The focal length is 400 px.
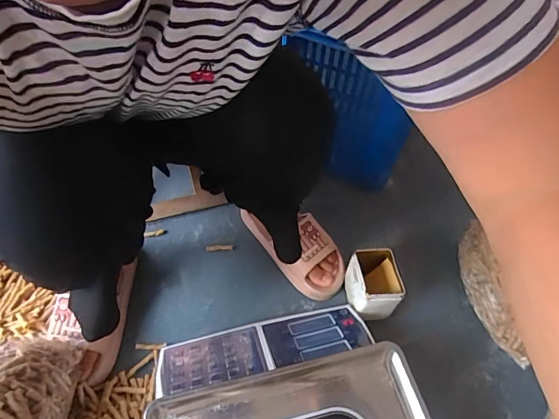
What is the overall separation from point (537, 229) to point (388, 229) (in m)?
0.585

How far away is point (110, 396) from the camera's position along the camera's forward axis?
570 mm

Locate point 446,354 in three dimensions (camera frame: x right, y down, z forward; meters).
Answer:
(0.272, 0.237, 0.652)

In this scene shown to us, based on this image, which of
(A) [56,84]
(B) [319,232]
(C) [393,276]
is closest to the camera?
(A) [56,84]

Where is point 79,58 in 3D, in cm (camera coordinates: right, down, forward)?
(-11.8, -8.9, 23.2)

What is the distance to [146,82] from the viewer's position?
279 mm

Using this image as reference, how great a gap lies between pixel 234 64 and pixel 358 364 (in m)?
0.418

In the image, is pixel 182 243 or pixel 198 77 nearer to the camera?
pixel 198 77

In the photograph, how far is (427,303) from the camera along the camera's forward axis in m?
0.705

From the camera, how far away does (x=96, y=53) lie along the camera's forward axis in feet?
0.762

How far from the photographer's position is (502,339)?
0.644 metres

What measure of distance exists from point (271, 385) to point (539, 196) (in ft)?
1.334

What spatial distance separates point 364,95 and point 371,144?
11.9cm

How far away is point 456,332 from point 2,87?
69.2cm

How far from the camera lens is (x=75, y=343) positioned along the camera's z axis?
0.571 metres

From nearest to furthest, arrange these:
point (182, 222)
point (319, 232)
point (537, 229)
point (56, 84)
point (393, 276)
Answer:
point (537, 229)
point (56, 84)
point (393, 276)
point (319, 232)
point (182, 222)

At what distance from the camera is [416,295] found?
2.350 ft

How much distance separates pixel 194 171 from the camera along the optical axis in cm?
76.2

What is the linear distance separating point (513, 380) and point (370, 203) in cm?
38.7

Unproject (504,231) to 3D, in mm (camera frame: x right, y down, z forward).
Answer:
(127, 13, 227)

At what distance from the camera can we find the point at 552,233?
20.8 cm

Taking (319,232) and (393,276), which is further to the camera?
(319,232)

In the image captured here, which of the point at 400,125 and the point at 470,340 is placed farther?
the point at 400,125
